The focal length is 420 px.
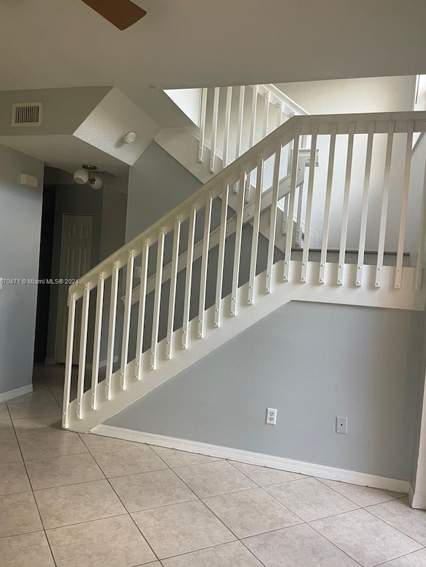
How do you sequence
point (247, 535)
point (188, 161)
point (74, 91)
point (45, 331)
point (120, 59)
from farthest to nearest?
1. point (45, 331)
2. point (188, 161)
3. point (74, 91)
4. point (120, 59)
5. point (247, 535)

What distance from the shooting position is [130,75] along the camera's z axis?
9.58 feet

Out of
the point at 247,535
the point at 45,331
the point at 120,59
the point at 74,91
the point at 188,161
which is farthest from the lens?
the point at 45,331

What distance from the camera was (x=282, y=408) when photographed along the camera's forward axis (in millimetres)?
2991

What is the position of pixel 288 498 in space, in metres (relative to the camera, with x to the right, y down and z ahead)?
(0.46, 1.31, 2.60)

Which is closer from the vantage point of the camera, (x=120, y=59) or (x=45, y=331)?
(x=120, y=59)

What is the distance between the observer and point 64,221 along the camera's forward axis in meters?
5.73

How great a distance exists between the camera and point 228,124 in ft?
12.2

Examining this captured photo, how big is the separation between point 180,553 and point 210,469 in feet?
3.04

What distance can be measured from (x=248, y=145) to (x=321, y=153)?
2.50 ft

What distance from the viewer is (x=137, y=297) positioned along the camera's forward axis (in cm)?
373

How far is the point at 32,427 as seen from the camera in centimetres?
348

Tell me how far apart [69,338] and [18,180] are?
1674 millimetres

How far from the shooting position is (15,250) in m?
4.06

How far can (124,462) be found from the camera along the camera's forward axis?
295cm

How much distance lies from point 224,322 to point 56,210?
12.2 feet

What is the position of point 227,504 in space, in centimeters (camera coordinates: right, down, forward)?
(9, 129, 249)

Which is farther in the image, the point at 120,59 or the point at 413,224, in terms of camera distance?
the point at 413,224

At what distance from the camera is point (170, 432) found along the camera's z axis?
10.7 feet

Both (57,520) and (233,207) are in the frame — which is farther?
(233,207)

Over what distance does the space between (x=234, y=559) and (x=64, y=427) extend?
196 cm

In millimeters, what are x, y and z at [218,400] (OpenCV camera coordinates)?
(41, 861, 3124)

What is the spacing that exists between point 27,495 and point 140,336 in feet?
4.10
